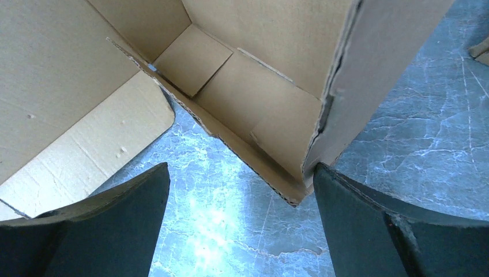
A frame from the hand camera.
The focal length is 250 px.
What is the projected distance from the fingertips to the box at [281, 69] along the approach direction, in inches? Around 3.3 inches to go.
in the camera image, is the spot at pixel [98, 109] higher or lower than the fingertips In the camera image, the spot at pixel [98, 109] appears higher than the fingertips.
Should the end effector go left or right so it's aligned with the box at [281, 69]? My answer: right.
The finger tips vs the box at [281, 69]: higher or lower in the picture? The finger tips are lower in the picture.
